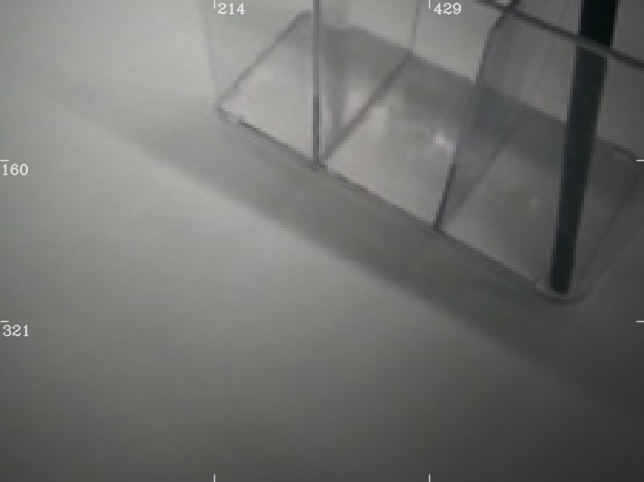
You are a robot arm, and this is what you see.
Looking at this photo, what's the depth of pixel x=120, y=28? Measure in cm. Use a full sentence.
Pixel x=120, y=28 sits 25.5 centimetres from the camera.

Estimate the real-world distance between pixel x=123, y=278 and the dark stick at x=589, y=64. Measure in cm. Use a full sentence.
Measured in 3D, the distance from pixel x=123, y=278 to the dark stick at x=589, y=64 is 13.4 centimetres.

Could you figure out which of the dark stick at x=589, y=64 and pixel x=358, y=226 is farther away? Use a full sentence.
Seen from the camera, of the dark stick at x=589, y=64 and pixel x=358, y=226 the further one is pixel x=358, y=226.

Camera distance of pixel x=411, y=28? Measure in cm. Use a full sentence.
The depth at pixel x=411, y=28 is 15.3 centimetres.

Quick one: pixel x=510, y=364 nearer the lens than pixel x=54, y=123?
Yep

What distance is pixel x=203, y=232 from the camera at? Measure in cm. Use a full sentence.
In camera coordinates, pixel x=203, y=232 has a depth of 21.3 centimetres.

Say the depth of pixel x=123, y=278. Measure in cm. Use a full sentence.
Relative to the camera, pixel x=123, y=278 sits at a depth of 20.5 centimetres.

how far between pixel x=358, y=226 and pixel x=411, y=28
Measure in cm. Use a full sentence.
The 3D distance between pixel x=358, y=226 and pixel x=411, y=28 comes to 7.5 centimetres.

